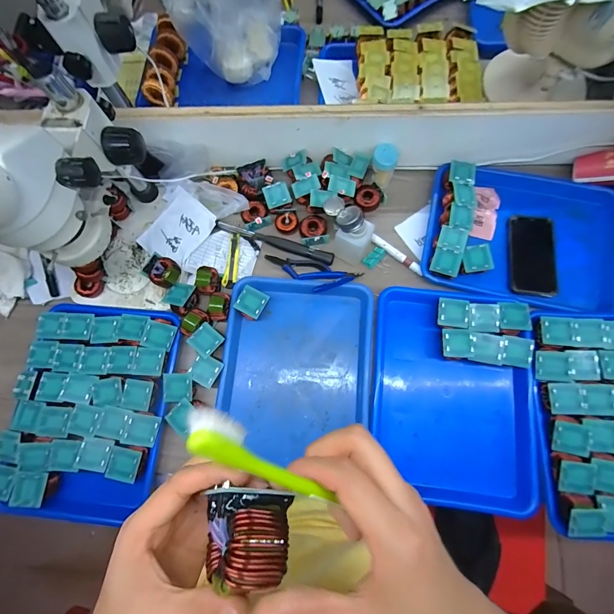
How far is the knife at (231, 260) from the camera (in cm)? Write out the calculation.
Opposite edges: (238, 234), (226, 288)
Physical size across the line of sight: about 10.4 cm
Apparent size = sqrt((238 - 226)^2 + (288 - 234)^2) = 55 px
Focal length: about 320 px
Depth = focal length * physical size / apparent size = 320 * 10.4 / 55 = 60.5 cm
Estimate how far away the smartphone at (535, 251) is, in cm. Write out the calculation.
Opposite edges: (530, 216), (534, 296)
Physical size across the line of sight: about 14.6 cm
Apparent size = sqrt((534 - 530)^2 + (296 - 216)^2) = 80 px
Depth = focal length * physical size / apparent size = 320 * 14.6 / 80 = 58.4 cm
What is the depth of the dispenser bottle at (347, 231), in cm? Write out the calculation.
Opposite edges: (352, 205), (352, 265)
Physical size across the line of sight: about 10.4 cm
Apparent size = 265 - 205 = 60 px
Depth = focal length * physical size / apparent size = 320 * 10.4 / 60 = 55.5 cm
